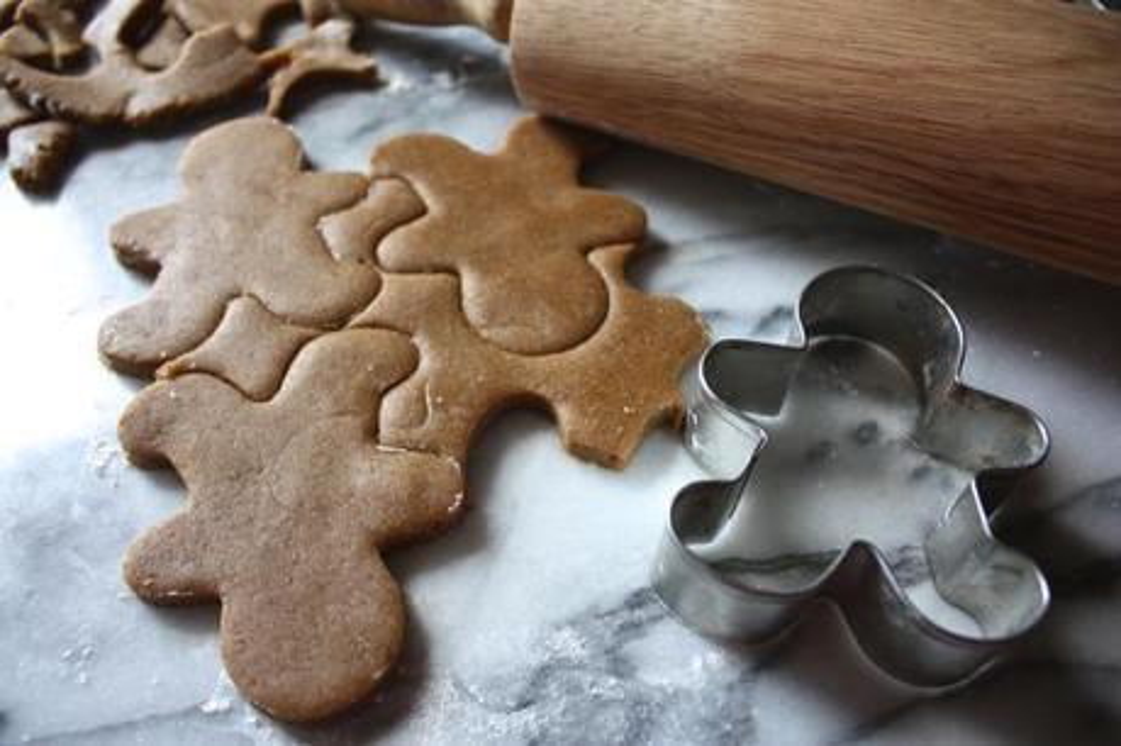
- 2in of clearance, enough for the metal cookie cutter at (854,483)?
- No.
